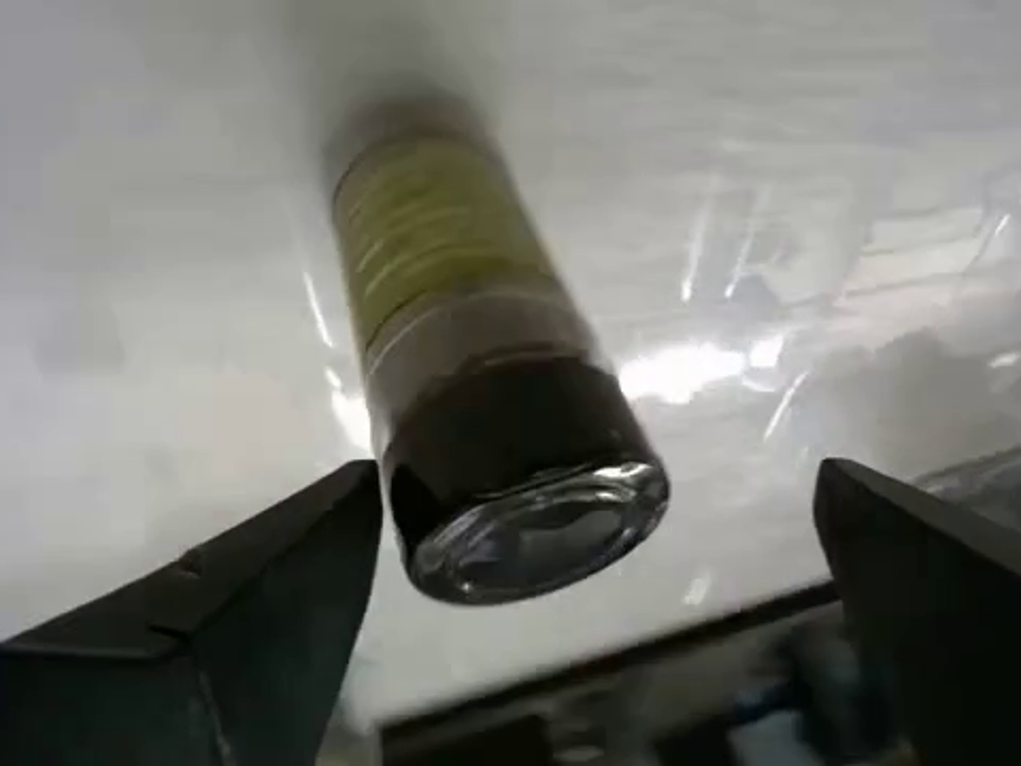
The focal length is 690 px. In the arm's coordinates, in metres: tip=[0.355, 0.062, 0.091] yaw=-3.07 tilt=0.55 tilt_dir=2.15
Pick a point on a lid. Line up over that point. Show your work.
Lid: at (520, 501)
Going straight down, the gripper lands at: (612, 501)
Error right in the image ≈ -0.016 m
Error up in the image ≈ 0.012 m
Image right, in the arm's axes = (cos(yaw), sin(yaw)) = (cos(-3.07), sin(-3.07)) = (-0.997, -0.072)
Image up, in the arm's axes = (-sin(yaw), cos(yaw)) = (0.072, -0.997)
Move = error right * image right + error up * image up = -0.016 * (-0.997, -0.072) + 0.012 * (0.072, -0.997) = (0.017, -0.011) m
Goal = tip + move = (0.355, 0.062) + (0.017, -0.011) = (0.372, 0.051) m
Distance to move = sqrt(0.017^2 + (-0.011)^2) = 0.02025 m
Lined up to begin with (within 0.02 m)? 0.02025 >= 0.02, so no
